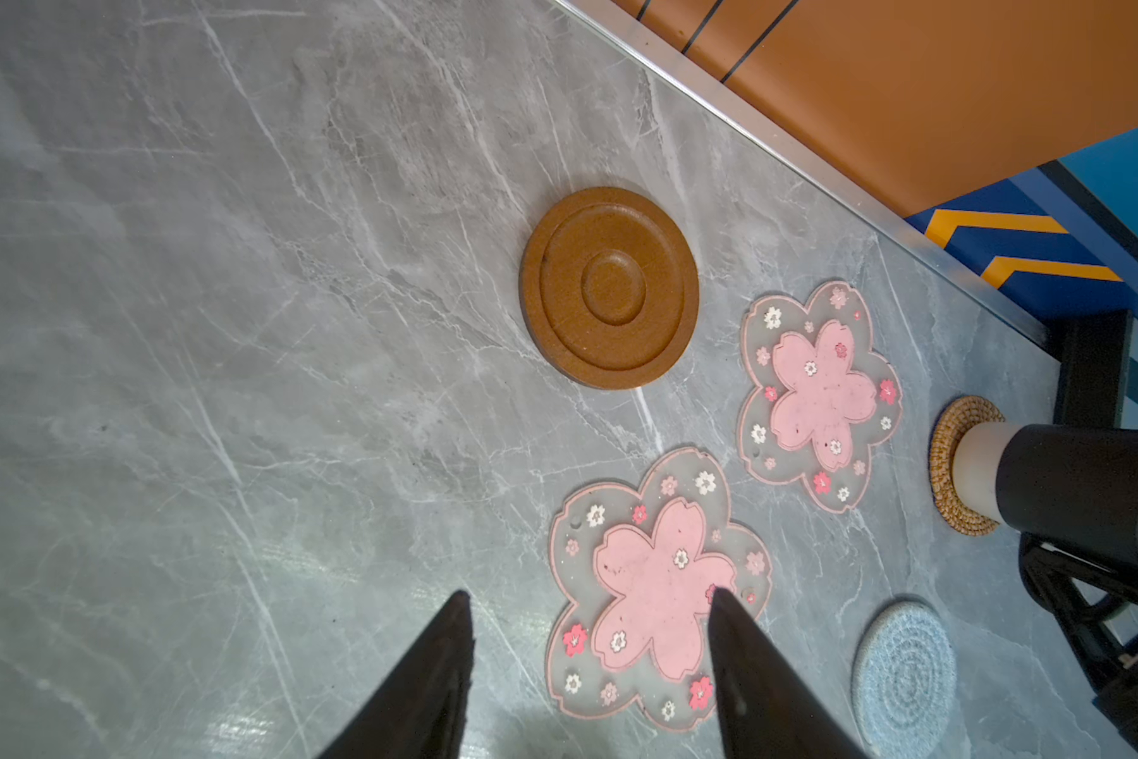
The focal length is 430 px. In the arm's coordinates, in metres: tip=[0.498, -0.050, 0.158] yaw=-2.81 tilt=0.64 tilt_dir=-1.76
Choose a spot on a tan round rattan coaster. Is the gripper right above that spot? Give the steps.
Tan round rattan coaster: pixel (943, 458)
Going straight down, the gripper lands at: (495, 497)
Offset right in the image ≈ 0.349 m
Offset up in the image ≈ 0.004 m
Image right, in the arm's axes = (cos(yaw), sin(yaw)) = (cos(-2.81), sin(-2.81)) = (-0.946, -0.326)
Image up, in the arm's axes = (-sin(yaw), cos(yaw)) = (0.326, -0.946)
Move = offset right × image right + offset up × image up = 0.349 × (-0.946, -0.326) + 0.004 × (0.326, -0.946) = (-0.329, -0.118) m
Goal = tip + move = (0.498, -0.050) + (-0.329, -0.118) = (0.169, -0.168) m
Length of the move = √((-0.329)² + (-0.118)²) = 0.350 m
Lined up (within 0.02 m)? 0.350 ≥ 0.02, so no
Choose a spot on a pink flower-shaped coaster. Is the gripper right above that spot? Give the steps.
Pink flower-shaped coaster: pixel (650, 571)
Going straight down, the gripper lands at: (495, 497)
Offset right in the image ≈ 0.091 m
Offset up in the image ≈ -0.047 m
Image right, in the arm's axes = (cos(yaw), sin(yaw)) = (cos(-2.81), sin(-2.81)) = (-0.946, -0.326)
Image up, in the arm's axes = (-sin(yaw), cos(yaw)) = (0.326, -0.946)
Move = offset right × image right + offset up × image up = 0.091 × (-0.946, -0.326) + (-0.047) × (0.326, -0.946) = (-0.101, 0.015) m
Goal = tip + move = (0.498, -0.050) + (-0.101, 0.015) = (0.397, -0.035) m
Length of the move = √((-0.101)² + 0.015²) = 0.102 m
Lined up (within 0.02 m)? 0.102 ≥ 0.02, so no
